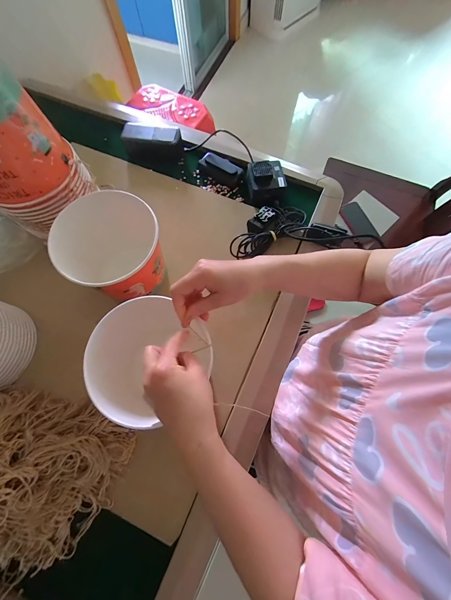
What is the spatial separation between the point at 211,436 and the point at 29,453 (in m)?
0.282

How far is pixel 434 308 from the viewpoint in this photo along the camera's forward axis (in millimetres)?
275

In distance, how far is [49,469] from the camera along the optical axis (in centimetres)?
36.3

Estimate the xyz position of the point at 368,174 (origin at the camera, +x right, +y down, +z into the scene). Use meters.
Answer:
(0.545, -0.478, 0.988)

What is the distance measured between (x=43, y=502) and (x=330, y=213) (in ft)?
2.342

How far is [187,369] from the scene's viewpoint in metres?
0.287

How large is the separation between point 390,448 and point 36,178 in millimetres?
566

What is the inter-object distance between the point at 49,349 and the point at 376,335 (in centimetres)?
54.6

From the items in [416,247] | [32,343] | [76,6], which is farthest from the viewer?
[76,6]

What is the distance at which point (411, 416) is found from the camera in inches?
9.29

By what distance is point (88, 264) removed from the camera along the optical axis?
0.441m

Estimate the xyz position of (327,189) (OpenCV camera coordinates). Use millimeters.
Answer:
(224, -244, 572)

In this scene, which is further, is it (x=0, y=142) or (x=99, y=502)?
(x=99, y=502)

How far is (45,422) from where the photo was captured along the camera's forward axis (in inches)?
15.55

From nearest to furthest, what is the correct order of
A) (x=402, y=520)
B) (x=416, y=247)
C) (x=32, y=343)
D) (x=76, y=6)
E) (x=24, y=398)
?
(x=402, y=520) < (x=416, y=247) < (x=24, y=398) < (x=32, y=343) < (x=76, y=6)

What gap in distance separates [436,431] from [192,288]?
26.4cm

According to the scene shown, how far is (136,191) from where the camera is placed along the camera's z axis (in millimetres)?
586

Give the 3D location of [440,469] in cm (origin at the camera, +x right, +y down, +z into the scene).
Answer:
(16.5, 13.0, 19.9)

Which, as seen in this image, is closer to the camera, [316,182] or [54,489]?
[54,489]

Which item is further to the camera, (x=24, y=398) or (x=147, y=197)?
(x=147, y=197)

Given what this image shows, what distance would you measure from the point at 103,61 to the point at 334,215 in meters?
1.191

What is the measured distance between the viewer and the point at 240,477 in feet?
0.918

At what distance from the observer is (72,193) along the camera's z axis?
448 mm
